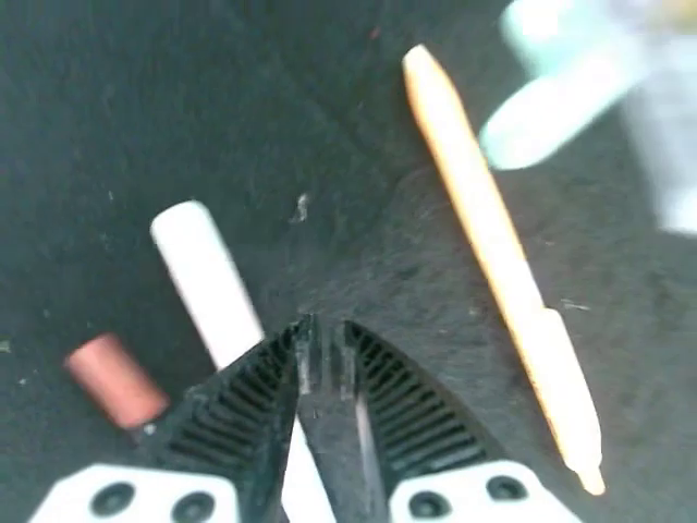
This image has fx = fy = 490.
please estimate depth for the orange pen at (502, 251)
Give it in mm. roughly 158 millimetres
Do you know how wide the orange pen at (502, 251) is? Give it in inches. roughly 0.6 inches
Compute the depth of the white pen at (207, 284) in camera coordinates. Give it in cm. roughly 15.2 centimetres
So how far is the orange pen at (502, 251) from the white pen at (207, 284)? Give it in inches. roughly 3.7 inches
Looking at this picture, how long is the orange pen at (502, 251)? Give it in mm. roughly 162 millimetres
